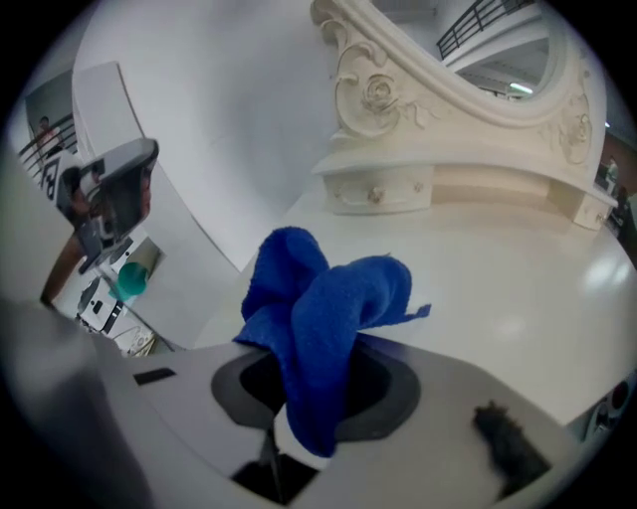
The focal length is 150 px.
Q: Check if the surface at (457, 297) is closer to camera than the cloth at (324, 318). (yes/no)
A: no
Q: is the surface at (265, 357) more distant from the lens than the surface at (424, 140)
(yes/no)
A: no
Q: what's the real distance the surface at (265, 357) to the cloth at (324, 318)
(in millimeters)
A: 35
Q: The surface at (424, 140) and the surface at (287, 195): distance? (in millimeters)
A: 384
Q: what is distance of the surface at (287, 195) to the camera
(in millimeters)
A: 444
Q: Tell me whether the surface at (289, 244) is closer to the camera than the surface at (208, 173). (yes/no)
A: yes
